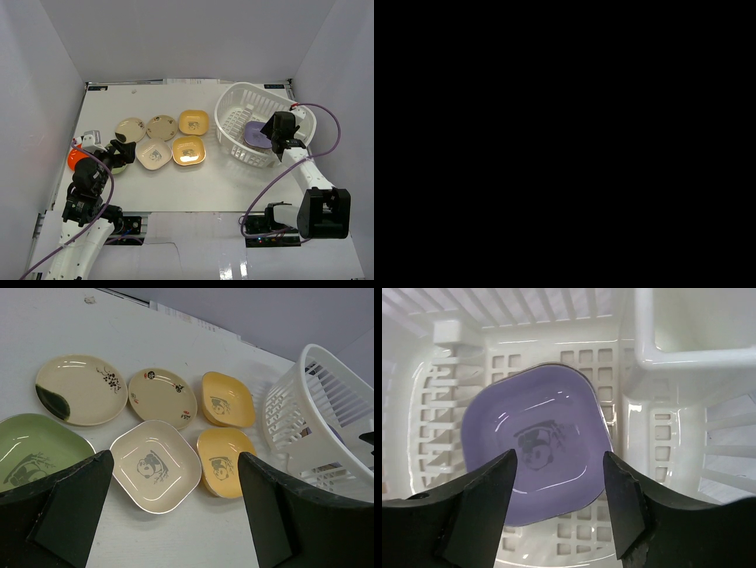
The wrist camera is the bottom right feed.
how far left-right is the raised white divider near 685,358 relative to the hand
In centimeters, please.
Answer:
Estimate: 8.2 cm to the right.
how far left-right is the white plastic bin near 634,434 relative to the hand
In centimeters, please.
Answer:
Estimate: 6.8 cm to the right.
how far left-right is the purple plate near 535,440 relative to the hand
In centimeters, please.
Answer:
Estimate: 3.2 cm to the left.
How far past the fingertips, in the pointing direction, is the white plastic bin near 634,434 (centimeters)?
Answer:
Looks like 5.5 cm.
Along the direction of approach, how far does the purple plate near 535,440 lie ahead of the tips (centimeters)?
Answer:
Close to 7.1 cm.
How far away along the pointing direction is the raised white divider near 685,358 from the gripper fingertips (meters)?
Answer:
0.049 m from the fingertips.
